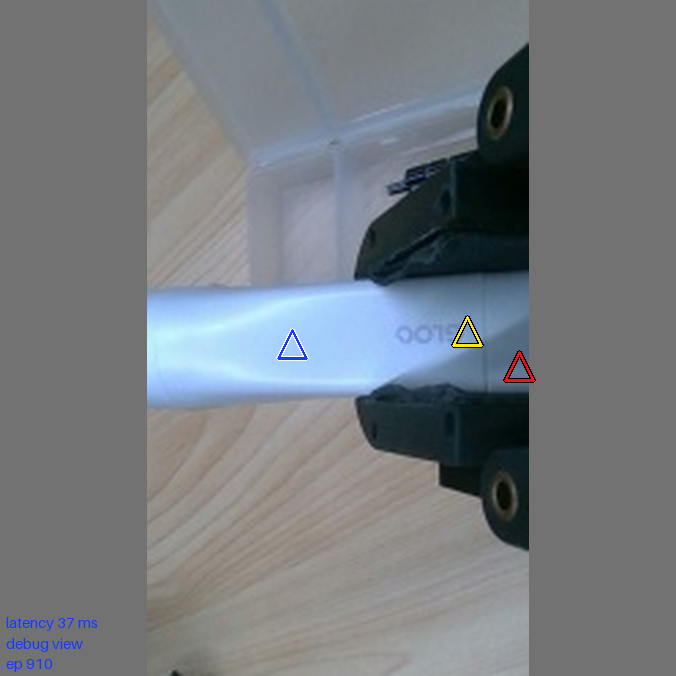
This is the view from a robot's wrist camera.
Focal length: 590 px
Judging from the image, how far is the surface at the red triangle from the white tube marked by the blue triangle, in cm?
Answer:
4.0 cm
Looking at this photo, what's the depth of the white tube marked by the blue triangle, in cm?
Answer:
10.8 cm
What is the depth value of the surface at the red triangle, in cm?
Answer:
9.0 cm
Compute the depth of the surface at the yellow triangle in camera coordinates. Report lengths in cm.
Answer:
9.3 cm
